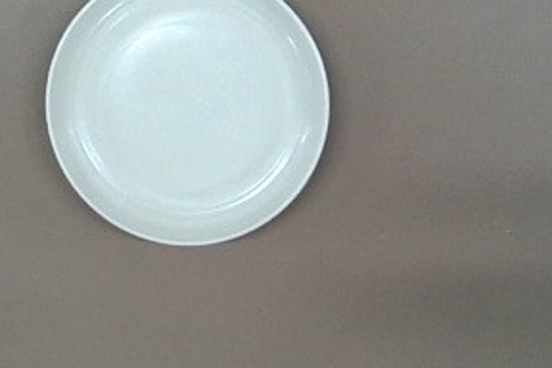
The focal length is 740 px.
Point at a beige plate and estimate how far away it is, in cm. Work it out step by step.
Position in the image: (186, 104)
Endpoints: (45, 105), (330, 105)
Apparent size = 330 - 45 = 285 px
Actual size ~ 20.0 cm
Distance = focal length * actual size / apparent size = 740 * 20.0 / 285 = 51.9 cm
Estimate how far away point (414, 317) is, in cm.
56.3
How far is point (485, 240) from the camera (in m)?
0.553
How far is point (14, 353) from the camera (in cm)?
57.8
